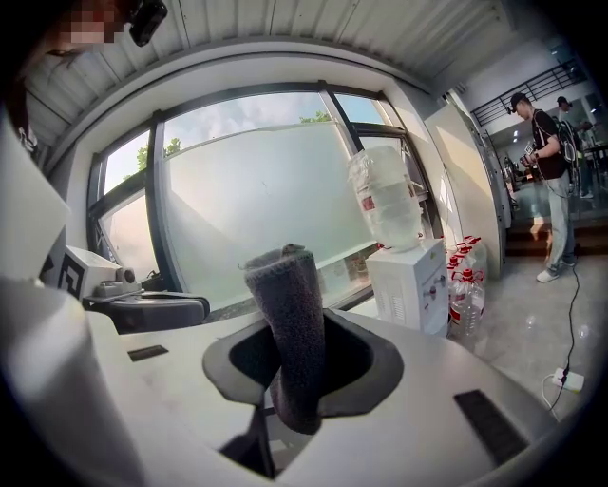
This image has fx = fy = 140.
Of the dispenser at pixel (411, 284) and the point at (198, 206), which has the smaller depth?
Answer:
The dispenser at pixel (411, 284), by the look of it.
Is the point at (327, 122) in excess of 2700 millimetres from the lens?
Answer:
No
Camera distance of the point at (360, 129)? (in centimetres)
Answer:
Somewhere near 113.7 centimetres.
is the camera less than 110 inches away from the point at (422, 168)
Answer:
Yes
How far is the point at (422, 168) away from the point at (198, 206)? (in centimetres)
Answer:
Roughly 230.1 centimetres in a straight line.
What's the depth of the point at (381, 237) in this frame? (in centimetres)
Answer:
Maybe 61.7 centimetres.
